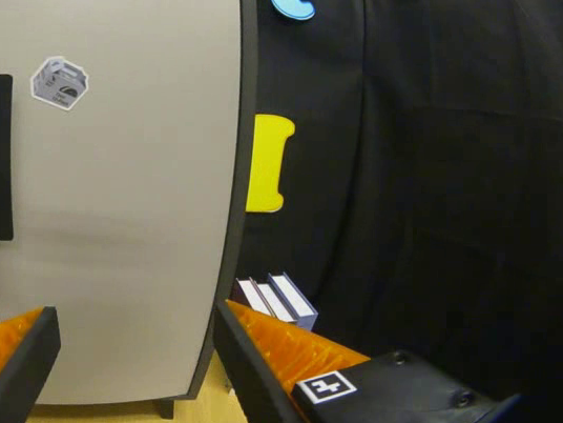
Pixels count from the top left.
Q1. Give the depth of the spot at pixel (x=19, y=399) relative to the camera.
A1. 7.1 centimeters

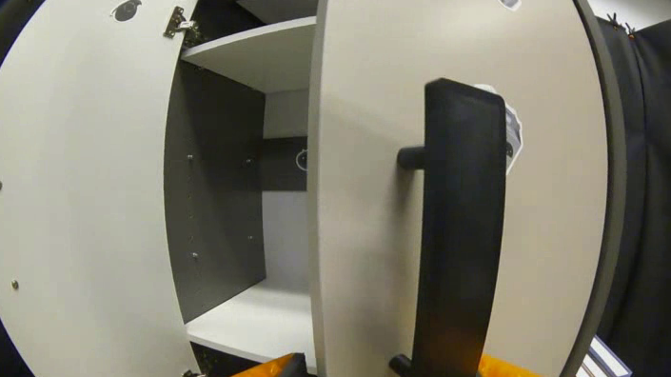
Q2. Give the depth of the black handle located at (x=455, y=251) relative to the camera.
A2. 8.4 centimeters

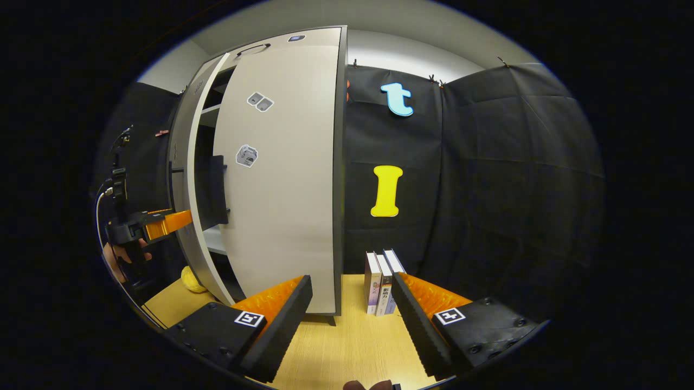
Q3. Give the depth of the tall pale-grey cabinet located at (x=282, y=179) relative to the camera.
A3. 30.1 centimeters

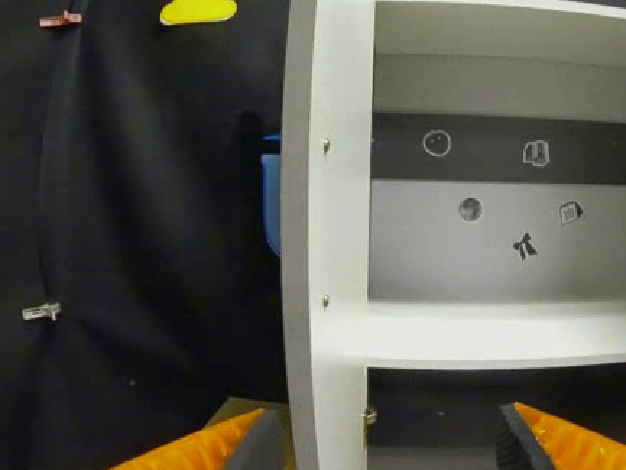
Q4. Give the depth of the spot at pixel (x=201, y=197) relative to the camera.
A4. 98.7 centimeters

